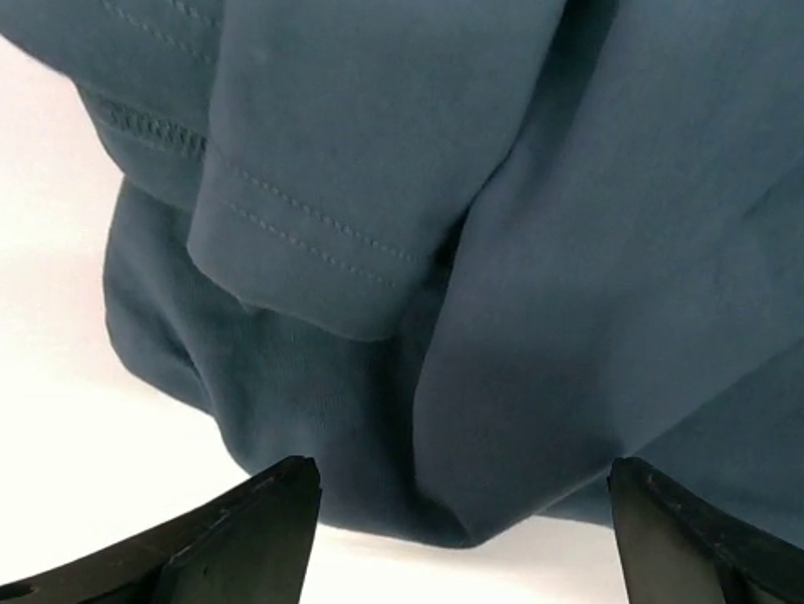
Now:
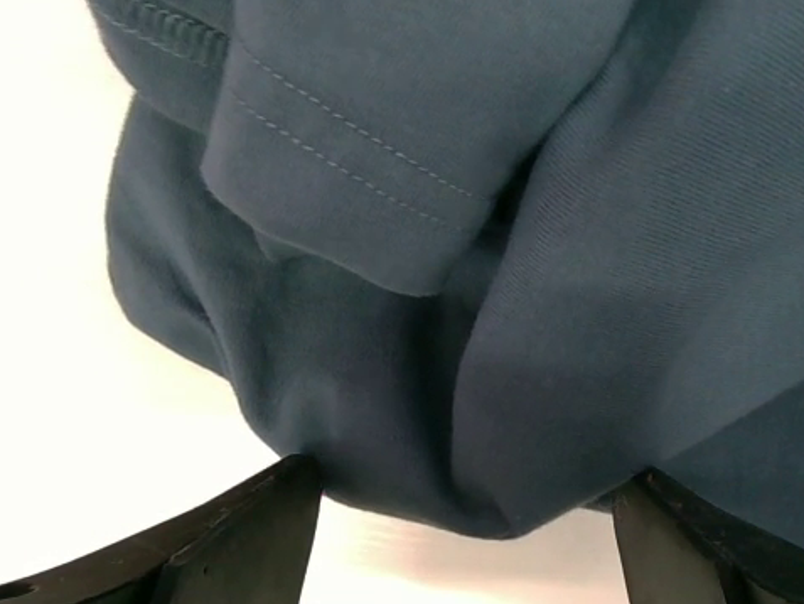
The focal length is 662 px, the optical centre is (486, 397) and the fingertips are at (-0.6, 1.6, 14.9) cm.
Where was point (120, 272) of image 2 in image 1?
[116, 325]
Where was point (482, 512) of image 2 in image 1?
[443, 525]
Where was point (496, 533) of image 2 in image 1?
[457, 544]
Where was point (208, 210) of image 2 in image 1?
[191, 269]
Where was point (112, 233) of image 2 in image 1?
[108, 292]
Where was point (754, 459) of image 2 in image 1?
[684, 465]
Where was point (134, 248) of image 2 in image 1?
[127, 305]
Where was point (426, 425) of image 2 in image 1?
[391, 449]
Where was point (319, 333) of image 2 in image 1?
[292, 372]
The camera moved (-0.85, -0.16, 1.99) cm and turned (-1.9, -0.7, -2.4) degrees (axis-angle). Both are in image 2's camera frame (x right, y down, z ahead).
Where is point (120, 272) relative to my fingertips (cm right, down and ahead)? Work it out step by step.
In image 1: (116, 325)
Lens distortion: too large to triangulate
Depth: about 15.2 cm
Right of the camera = (x - centre x) * depth / focal length = (120 - 486) * 15.2 / 662 = -8.4 cm
Down from the camera = (y - centre y) * depth / focal length = (272 - 397) * 15.2 / 662 = -2.9 cm
From the fingertips = (right, down, depth) - fingertips = (-8.4, -2.9, 15.2) - (-0.6, 1.6, 14.9) = (-7.8, -4.5, 0.3) cm
Between the fingers? no
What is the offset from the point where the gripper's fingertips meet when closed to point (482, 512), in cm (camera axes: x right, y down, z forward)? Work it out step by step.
In image 1: (443, 525)
Lens distortion: small
Without the rotation = (443, 525) rotated by (1.9, 0.7, 2.4) degrees = (447, 501)
Disparity in x = 447 - 482 = -35 px
Pixels from centre = 447 - 486 = -39 px
Depth = (focal length * move right - pixels from centre * move ahead) / disparity = (662 * (-0.85) - (-39) * 1.99) / (-35) = (-562.7 - (-77.61)) / (-35) = -485.09 / (-35) = 13.9 cm
Right of the camera = (x - centre x) * depth / focal length = (482 - 486) * 13.9 / 662 = -0.1 cm
Down from the camera = (y - centre y) * depth / focal length = (512 - 397) * 13.9 / 662 = 2.4 cm
From the fingertips = (right, down, depth) - fingertips = (-0.1, 2.4, 13.9) - (-0.6, 1.6, 14.9) = (0.5, 0.8, -1.0) cm
Between the fingers? yes
